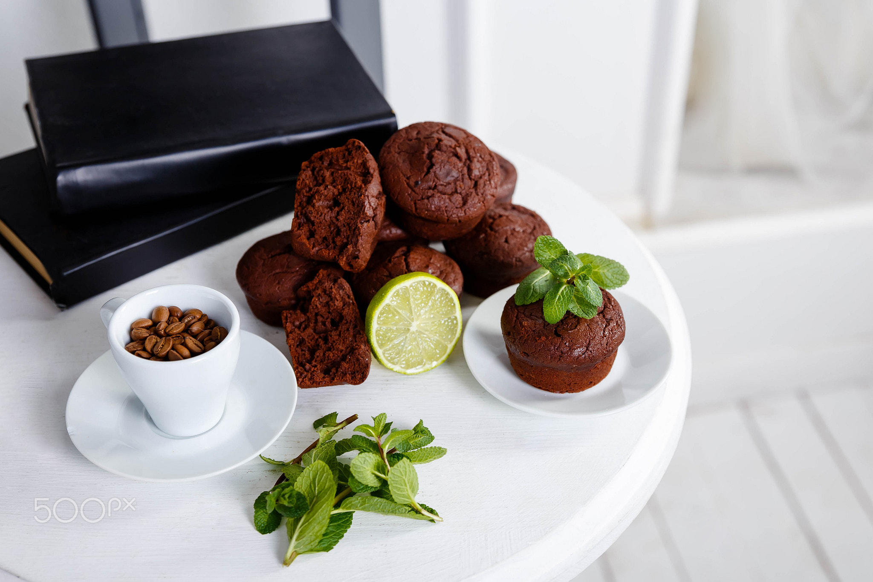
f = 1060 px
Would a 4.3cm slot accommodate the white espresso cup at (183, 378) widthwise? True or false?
false

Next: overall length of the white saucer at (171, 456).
12cm

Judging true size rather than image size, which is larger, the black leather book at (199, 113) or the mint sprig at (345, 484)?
the black leather book

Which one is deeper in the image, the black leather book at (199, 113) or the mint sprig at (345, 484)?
the black leather book

